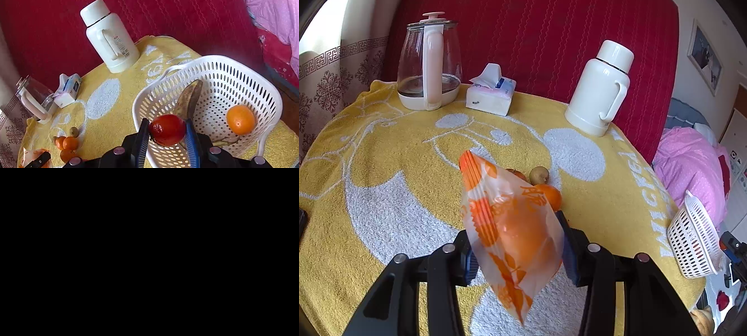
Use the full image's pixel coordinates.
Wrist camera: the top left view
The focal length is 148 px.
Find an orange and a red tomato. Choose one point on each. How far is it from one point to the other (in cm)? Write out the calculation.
Orange: at (240, 119), depth ≈ 17.0 cm
Red tomato: at (167, 129), depth ≈ 11.5 cm
Gap in the image plane ≈ 9.6 cm
Depth gap = 17.0 − 11.5 = 5.5 cm
Straight-line distance = √(gap in the image plane² + depth gap²) = √(9.6² + 5.5²) = 11.1 cm
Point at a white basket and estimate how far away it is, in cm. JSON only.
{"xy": [251, 75], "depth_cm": 17.2}
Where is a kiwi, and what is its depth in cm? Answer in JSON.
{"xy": [73, 131], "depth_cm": 31.1}
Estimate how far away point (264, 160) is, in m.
0.06
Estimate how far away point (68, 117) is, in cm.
38.1
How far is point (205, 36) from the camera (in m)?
0.88
